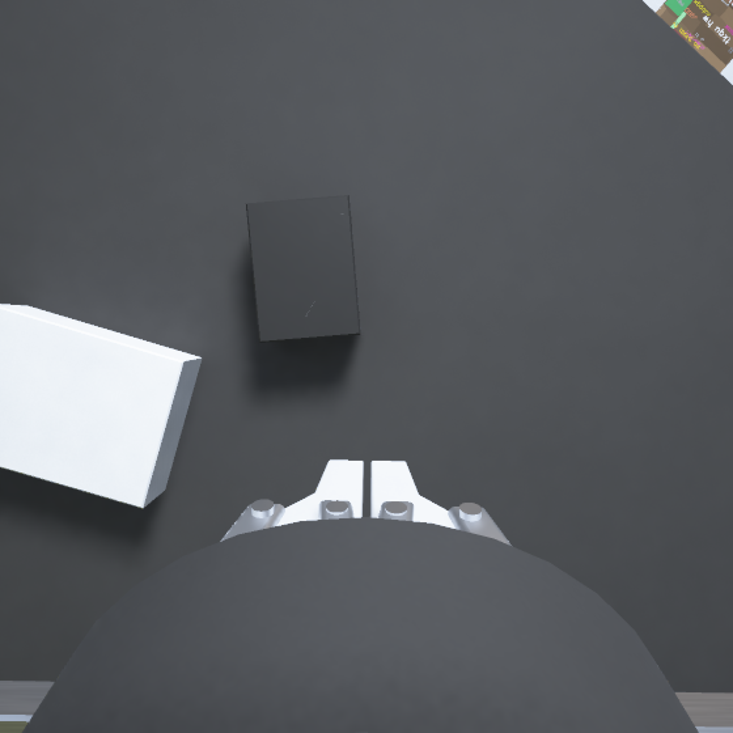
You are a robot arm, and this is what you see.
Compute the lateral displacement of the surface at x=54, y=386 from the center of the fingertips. Left by 5.7 inches
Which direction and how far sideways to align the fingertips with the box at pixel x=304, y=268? Left by 1.2 inches
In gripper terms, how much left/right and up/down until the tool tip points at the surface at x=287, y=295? Left by 1.5 inches and up by 1.1 inches
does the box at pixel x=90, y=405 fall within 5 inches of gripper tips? Nope
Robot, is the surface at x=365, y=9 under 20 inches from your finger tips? Yep
